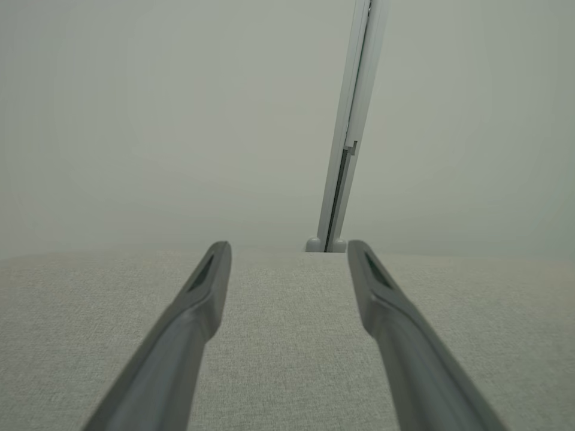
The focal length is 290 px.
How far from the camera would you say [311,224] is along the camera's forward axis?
0.791 meters

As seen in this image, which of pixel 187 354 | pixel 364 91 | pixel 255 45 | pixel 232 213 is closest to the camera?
pixel 187 354

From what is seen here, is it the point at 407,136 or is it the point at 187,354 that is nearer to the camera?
the point at 187,354

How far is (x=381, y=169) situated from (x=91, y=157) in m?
0.674

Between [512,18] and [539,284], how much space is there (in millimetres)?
597

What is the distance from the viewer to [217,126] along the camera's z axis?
0.663 metres

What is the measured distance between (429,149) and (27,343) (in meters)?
0.814

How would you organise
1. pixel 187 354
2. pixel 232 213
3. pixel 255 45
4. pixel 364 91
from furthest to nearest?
pixel 232 213 → pixel 364 91 → pixel 255 45 → pixel 187 354

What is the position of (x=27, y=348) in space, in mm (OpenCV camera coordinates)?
(-222, 113, 244)

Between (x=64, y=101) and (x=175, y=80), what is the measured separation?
0.739 ft

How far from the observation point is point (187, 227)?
0.746 meters

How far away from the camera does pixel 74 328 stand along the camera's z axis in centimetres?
26.8

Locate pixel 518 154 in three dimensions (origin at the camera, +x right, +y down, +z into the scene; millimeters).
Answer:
(624, -167, 772)

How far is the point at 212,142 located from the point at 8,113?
1.325 feet

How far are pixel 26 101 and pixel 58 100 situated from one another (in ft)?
0.204

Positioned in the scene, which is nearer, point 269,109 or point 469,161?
point 269,109

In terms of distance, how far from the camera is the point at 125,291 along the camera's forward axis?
32.7 centimetres

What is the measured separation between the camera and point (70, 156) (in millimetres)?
645

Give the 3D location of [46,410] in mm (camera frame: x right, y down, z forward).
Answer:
(-168, 136, 195)

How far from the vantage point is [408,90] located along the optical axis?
680 millimetres

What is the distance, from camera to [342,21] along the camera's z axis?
2.014ft

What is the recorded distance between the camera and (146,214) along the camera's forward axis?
72.0 cm

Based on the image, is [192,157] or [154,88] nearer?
[154,88]
